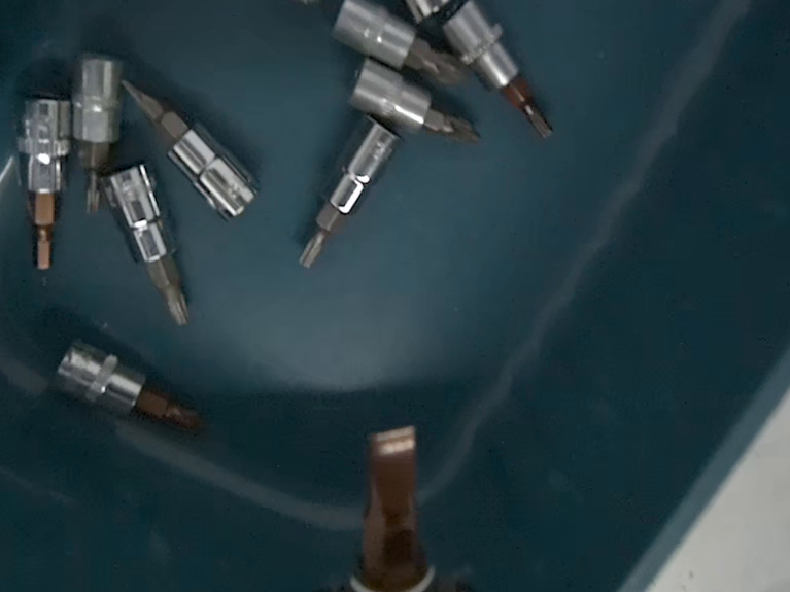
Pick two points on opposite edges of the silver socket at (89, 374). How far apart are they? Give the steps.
True size ≈ 2.0 cm
Edge pixels: (59, 361), (138, 395)
Size in the image = √((138 - 59)² + (395 - 361)²) = 86 px
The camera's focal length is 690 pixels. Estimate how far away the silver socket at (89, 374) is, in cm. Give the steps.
Distance = focal length × true size / size in the image = 690 × 2.0 / 86 = 16.0 cm
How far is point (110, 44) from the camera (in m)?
0.154
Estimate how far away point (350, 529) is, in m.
0.187
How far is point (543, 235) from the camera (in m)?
0.178
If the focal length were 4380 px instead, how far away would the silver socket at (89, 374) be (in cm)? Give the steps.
Distance = focal length × true size / size in the image = 4380 × 2.0 / 86 = 101.9 cm
